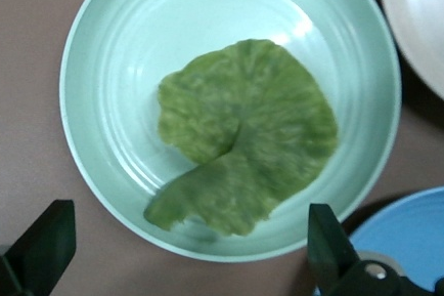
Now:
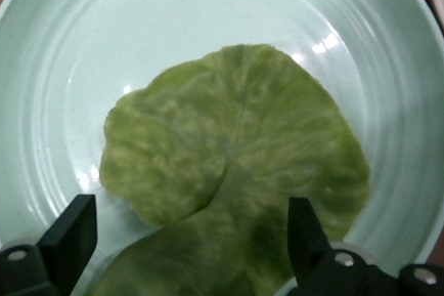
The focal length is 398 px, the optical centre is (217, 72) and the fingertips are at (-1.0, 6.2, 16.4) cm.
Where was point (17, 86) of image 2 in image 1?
[88, 69]
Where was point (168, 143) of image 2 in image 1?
[198, 110]
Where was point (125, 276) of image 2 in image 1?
[174, 197]
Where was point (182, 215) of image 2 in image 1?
[209, 158]
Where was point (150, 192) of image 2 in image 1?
[189, 142]
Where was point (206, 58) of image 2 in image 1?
[225, 49]
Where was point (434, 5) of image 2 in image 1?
[386, 12]
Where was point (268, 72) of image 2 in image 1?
[270, 59]
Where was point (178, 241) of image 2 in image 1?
[212, 172]
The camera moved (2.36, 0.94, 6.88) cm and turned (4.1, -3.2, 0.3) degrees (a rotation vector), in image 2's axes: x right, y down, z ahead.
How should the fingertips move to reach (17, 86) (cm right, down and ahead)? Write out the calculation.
Same point in image 1: (88, 69)
Lens distortion: small
Corrected for the turn = (88, 69) rotated by (-4.1, 3.2, -0.3) degrees = (112, 98)
Parallax in x = 112 - 17 = 95 px
Pixels from centre = 112 - 217 = -105 px
Depth = (focal length · move right - pixels from centre · move ahead) / parallax = (398 · 2.36 - (-105) · 6.88) / 95 = (939.28 - (-722.4)) / 95 = 1661.68 / 95 = 17.5 cm
Right of the camera = (x - centre x) · depth / focal length = (17 - 217) · 17.5 / 398 = -8.8 cm
Down from the camera = (y - centre y) · depth / focal length = (86 - 72) · 17.5 / 398 = 0.6 cm
Offset = (right, down, depth) - fingertips = (-8.8, 0.6, 17.5) - (-1.0, 6.2, 16.4) = (-7.8, -5.6, 1.1) cm
If I closed now, would that point be between the fingertips? no
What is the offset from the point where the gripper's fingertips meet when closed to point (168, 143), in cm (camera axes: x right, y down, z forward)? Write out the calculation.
Same point in image 1: (198, 110)
Lens distortion: small
Corrected for the turn = (198, 110) rotated by (-4.1, 3.2, -0.3) degrees = (220, 139)
Parallax in x = 220 - 168 = 52 px
Pixels from centre = 220 - 217 = 3 px
Depth = (focal length · move right - pixels from centre · move ahead) / parallax = (398 · 2.36 - 3 · 6.88) / 52 = (939.28 - 20.64) / 52 = 918.64 / 52 = 17.7 cm
Right of the camera = (x - centre x) · depth / focal length = (168 - 217) · 17.7 / 398 = -2.2 cm
Down from the camera = (y - centre y) · depth / focal length = (143 - 72) · 17.7 / 398 = 3.2 cm
Offset = (right, down, depth) - fingertips = (-2.2, 3.2, 17.7) - (-1.0, 6.2, 16.4) = (-1.2, -3.0, 1.3) cm
If I closed now, would that point be between the fingertips? no
